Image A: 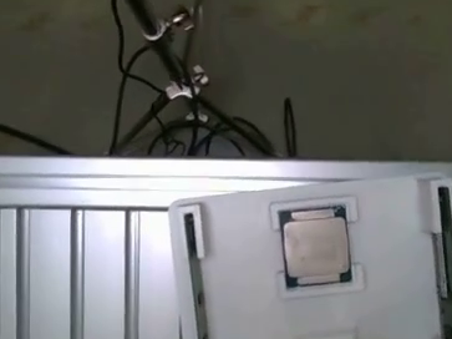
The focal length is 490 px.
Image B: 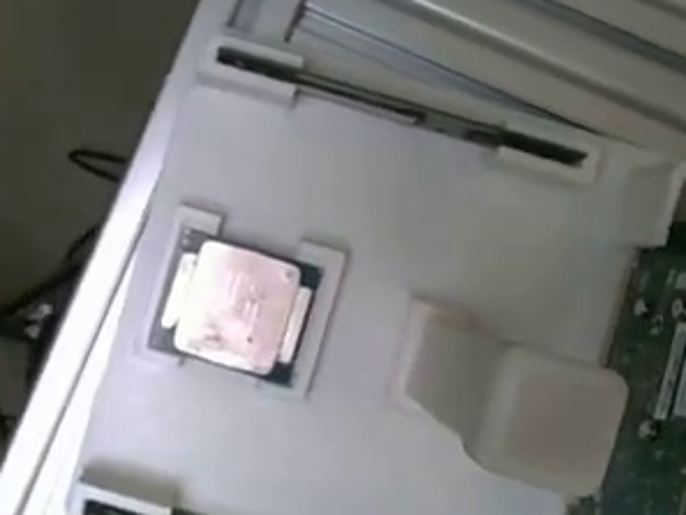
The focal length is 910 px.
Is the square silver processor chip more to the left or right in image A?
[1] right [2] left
1
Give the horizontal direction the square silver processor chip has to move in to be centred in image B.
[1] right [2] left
1
